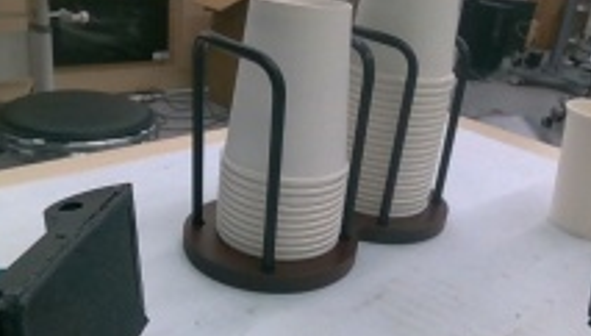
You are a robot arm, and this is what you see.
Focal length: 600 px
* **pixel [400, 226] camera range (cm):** 40
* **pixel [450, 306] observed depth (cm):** 34
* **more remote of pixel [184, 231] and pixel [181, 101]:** pixel [181, 101]
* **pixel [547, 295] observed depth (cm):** 36
